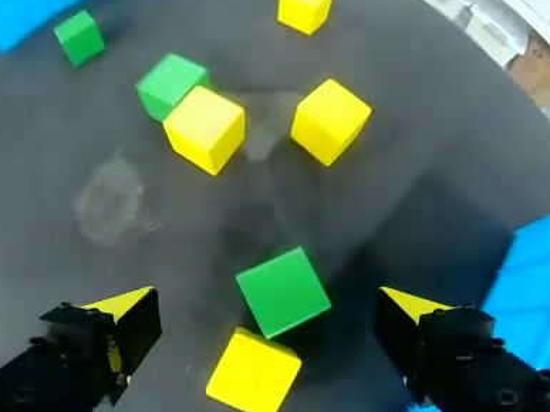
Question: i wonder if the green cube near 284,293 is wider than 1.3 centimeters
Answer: Yes.

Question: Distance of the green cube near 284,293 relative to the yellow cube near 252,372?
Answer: 3 centimeters.

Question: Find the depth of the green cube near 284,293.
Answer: 11 centimeters.

